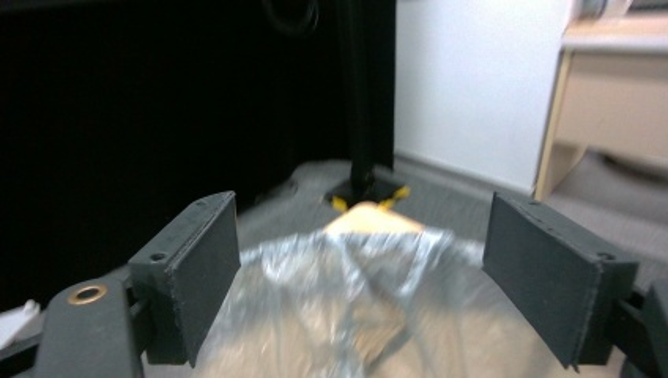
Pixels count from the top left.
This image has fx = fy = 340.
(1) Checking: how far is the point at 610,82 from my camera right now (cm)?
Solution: 113 cm
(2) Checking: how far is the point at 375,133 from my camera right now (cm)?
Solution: 165 cm
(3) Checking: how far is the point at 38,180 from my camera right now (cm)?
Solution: 99 cm
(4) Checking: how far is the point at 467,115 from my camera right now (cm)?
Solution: 154 cm
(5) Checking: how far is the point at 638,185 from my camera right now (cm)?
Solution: 154 cm
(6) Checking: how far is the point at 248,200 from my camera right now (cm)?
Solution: 157 cm
